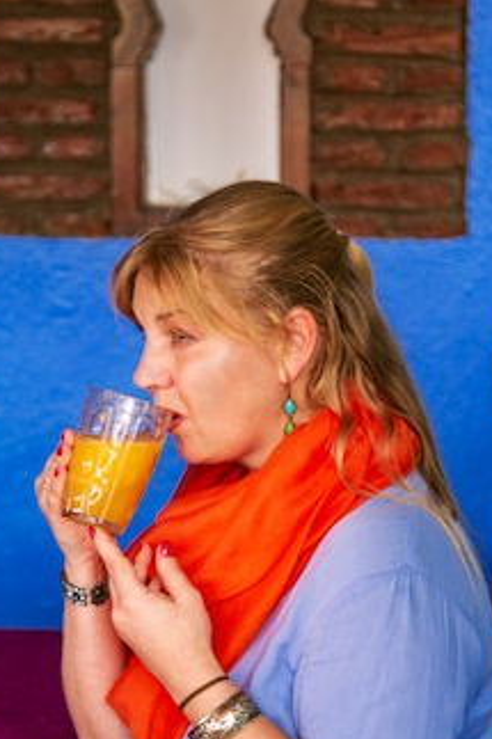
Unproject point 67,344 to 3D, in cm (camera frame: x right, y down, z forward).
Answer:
(-42, -6, 457)

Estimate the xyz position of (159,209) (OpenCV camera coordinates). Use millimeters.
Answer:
(-203, -374, 4544)

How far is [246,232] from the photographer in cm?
191

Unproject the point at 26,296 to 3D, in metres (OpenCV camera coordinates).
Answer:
(-0.52, -0.17, 4.57)

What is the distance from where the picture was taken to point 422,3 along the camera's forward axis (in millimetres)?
4386

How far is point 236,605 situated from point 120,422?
0.78ft

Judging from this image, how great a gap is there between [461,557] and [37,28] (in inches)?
114

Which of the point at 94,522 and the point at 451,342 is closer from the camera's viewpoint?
the point at 94,522

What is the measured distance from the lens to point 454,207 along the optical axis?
4422 millimetres

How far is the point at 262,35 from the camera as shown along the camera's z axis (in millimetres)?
4573

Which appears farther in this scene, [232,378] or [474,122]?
[474,122]

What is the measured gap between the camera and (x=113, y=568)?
6.10 feet

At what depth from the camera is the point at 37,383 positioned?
4582 mm

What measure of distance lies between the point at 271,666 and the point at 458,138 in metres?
2.75

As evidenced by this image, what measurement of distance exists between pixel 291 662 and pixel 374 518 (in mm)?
155

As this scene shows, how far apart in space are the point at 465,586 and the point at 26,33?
9.67 feet

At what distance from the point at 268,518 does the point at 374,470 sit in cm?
11

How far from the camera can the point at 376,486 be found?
1865mm

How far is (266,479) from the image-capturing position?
74.7 inches

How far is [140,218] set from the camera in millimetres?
4535

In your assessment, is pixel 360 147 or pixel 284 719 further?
pixel 360 147
